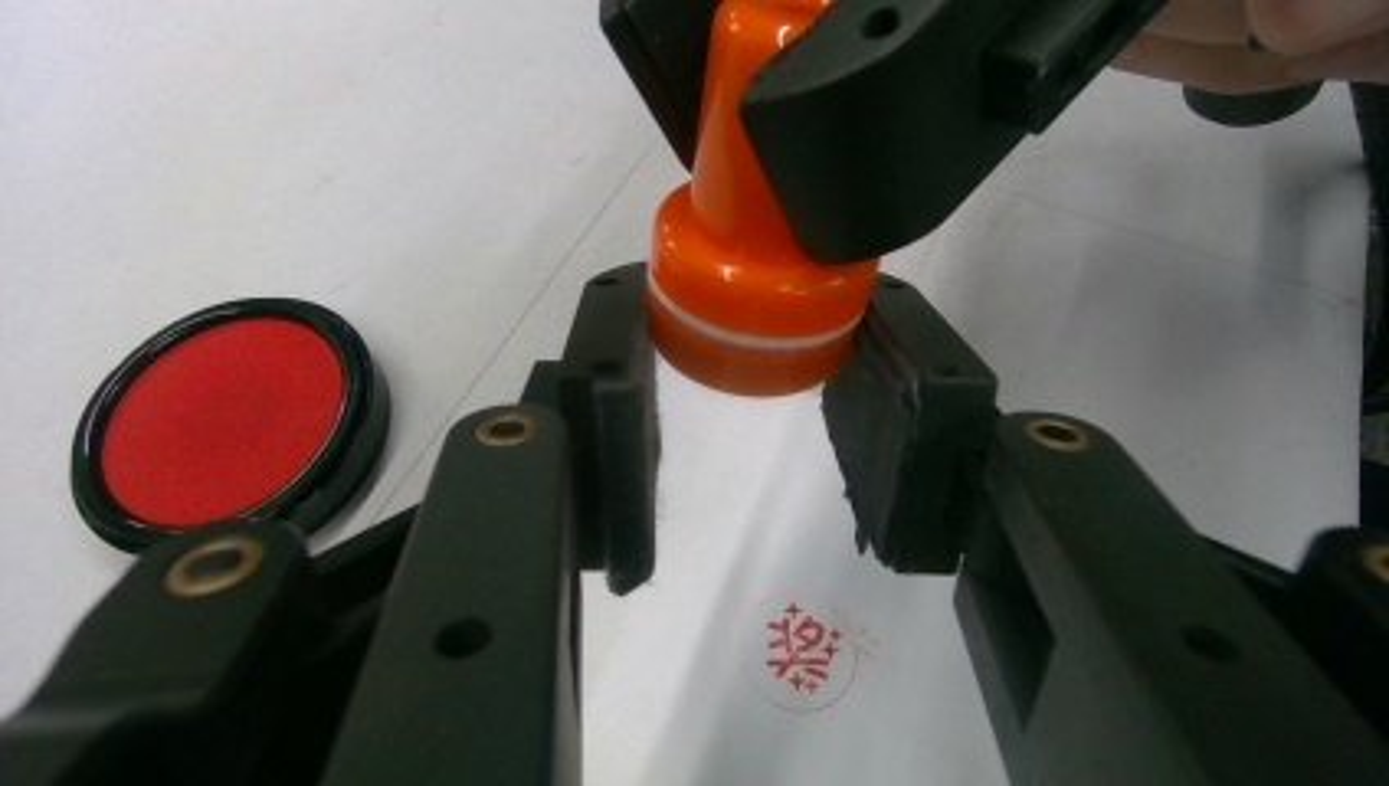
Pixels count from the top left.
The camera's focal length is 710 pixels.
### Set the gripper width for the red stamp at <797, 636>: how wide is it in cm?
2.3

### Find the distance between the orange cap at <755, 309> and the camera. Answer in cm.
8.2

### Range to the red stamp at <797, 636> in cm?
14.9

